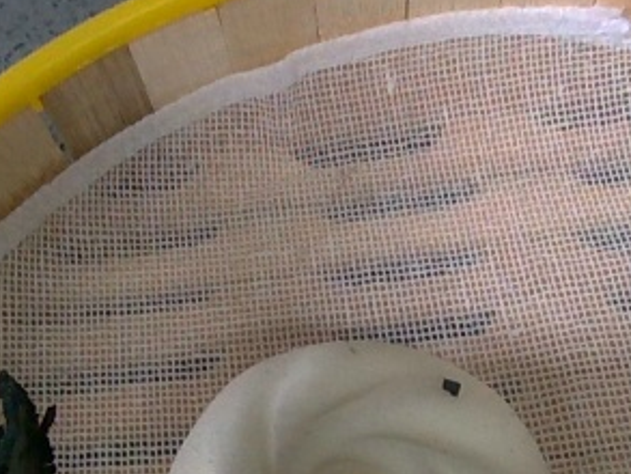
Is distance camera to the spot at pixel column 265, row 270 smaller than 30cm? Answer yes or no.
yes

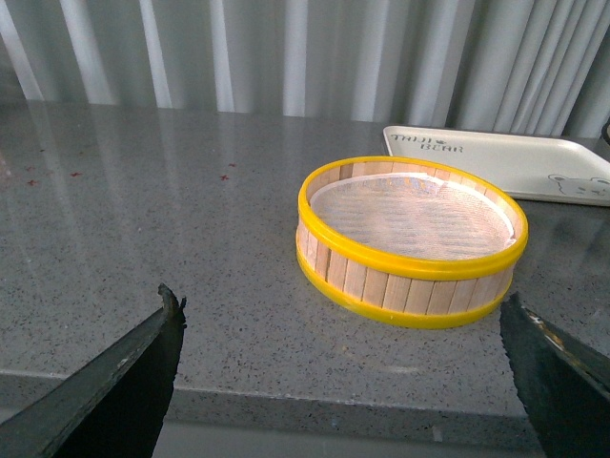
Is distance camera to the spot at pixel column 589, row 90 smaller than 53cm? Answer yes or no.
no

